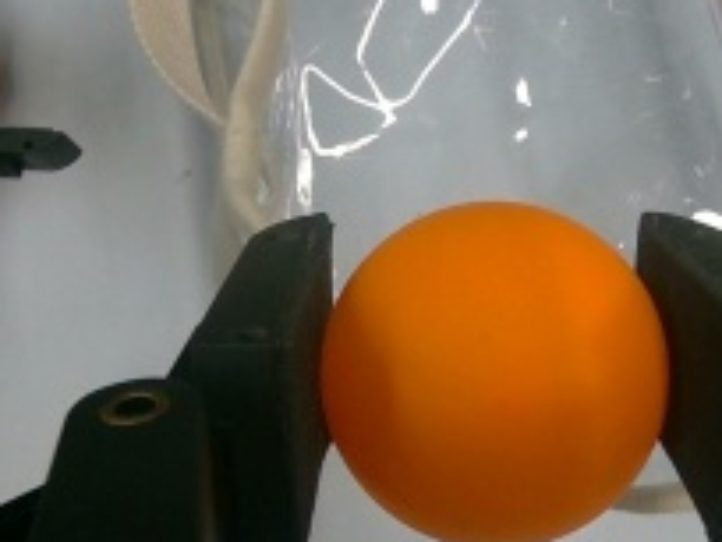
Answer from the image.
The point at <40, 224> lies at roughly 14.9 in from the camera.
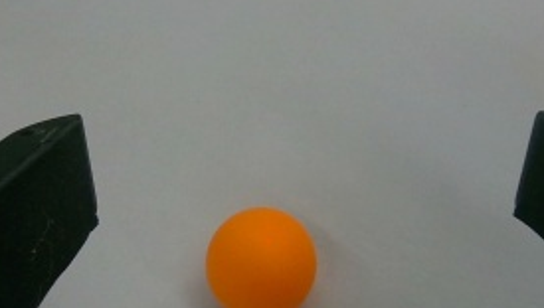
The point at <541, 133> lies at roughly 3.2 in from the camera.
